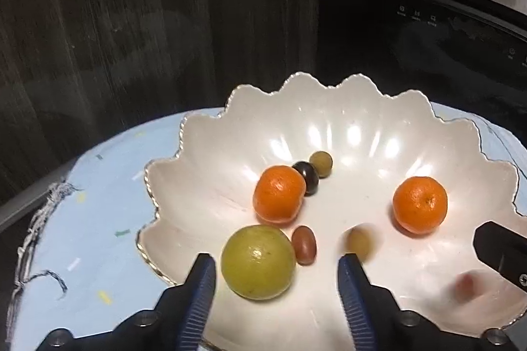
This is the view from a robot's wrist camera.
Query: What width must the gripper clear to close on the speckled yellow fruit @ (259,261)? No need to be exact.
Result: 5 cm or so.
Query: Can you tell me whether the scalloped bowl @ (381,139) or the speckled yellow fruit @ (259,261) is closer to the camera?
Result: The nearer one is the speckled yellow fruit.
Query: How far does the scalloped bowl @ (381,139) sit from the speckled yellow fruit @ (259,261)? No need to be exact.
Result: My estimate is 18 cm.
